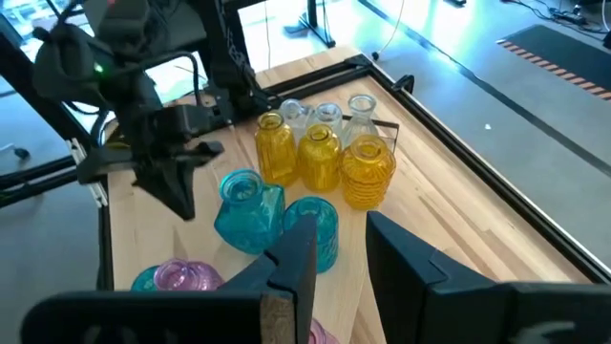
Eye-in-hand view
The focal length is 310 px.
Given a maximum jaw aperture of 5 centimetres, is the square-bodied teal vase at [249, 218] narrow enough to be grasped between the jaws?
No
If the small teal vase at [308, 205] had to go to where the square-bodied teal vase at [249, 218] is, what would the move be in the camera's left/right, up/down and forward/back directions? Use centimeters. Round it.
Left 6 centimetres, down 1 centimetre, back 1 centimetre
